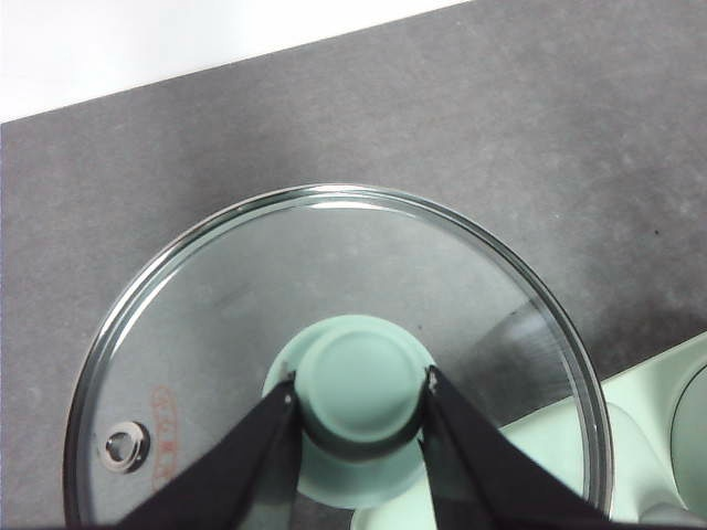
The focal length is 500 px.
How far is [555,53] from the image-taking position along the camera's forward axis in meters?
0.495

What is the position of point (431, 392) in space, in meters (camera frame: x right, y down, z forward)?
(0.015, 0.027, 0.105)

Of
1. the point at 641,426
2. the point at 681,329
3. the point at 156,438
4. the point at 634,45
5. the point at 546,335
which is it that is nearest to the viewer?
the point at 156,438

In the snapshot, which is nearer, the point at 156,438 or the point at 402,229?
the point at 156,438

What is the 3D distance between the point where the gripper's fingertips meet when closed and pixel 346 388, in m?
0.018

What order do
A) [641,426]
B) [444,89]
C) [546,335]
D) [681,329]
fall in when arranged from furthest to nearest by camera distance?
1. [444,89]
2. [681,329]
3. [641,426]
4. [546,335]

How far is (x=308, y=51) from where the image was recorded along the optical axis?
1.550 ft

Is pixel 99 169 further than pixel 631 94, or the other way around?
pixel 631 94

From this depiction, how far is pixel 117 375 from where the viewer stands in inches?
5.63

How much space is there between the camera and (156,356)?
0.148 metres

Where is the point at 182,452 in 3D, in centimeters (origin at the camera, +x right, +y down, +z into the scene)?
(-5.1, 5.3, 14.4)

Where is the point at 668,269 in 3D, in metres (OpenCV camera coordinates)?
(0.251, 0.004, 0.413)

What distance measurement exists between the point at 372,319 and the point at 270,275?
2.29 inches

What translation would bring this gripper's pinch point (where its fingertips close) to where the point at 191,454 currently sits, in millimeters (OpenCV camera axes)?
(-50, 25, 22)

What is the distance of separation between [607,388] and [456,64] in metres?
0.322

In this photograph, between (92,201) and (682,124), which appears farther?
(682,124)

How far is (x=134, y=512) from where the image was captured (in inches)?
2.76

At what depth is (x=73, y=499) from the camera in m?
0.132

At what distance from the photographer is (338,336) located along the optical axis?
0.365ft

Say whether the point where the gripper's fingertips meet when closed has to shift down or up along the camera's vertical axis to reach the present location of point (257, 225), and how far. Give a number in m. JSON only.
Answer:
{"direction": "up", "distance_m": 0.043}

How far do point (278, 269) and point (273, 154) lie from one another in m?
0.282

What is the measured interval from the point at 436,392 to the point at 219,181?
0.348 metres

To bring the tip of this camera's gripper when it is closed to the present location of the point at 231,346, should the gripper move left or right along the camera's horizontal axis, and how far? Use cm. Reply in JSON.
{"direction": "left", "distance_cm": 4.1}

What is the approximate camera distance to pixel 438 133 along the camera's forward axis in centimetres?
44.8

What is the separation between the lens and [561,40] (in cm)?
50.3

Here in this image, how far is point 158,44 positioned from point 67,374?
266 mm

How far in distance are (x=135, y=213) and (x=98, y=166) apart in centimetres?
5.5
